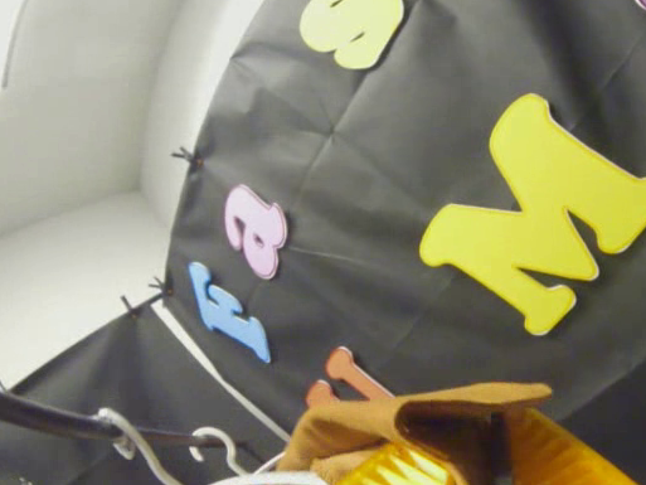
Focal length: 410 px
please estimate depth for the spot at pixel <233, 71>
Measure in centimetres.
92.2 cm.
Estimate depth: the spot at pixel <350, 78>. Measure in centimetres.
68.1 cm.
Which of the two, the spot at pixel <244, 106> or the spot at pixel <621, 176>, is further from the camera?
The spot at pixel <244, 106>.
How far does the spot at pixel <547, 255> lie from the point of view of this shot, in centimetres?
49.2 cm.
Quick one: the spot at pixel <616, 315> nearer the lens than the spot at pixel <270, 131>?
Yep.
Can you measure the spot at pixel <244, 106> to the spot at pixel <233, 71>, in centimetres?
13.9 cm.
